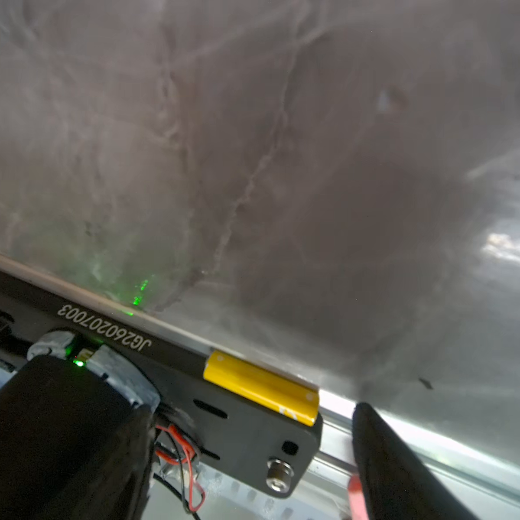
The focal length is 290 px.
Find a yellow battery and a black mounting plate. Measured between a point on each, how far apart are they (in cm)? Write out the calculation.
Yellow battery: pixel (263, 387), depth ≈ 10.7 cm
Black mounting plate: pixel (245, 437), depth ≈ 13.0 cm
Gap in the image plane ≈ 3.2 cm
Depth gap = 13.0 - 10.7 = 2.3 cm
Total distance = sqrt(gap in the image plane^2 + depth gap^2) = sqrt(3.2^2 + 2.3^2) = 3.9 cm
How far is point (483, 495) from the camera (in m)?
0.108
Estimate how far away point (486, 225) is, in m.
0.060
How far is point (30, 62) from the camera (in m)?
0.075
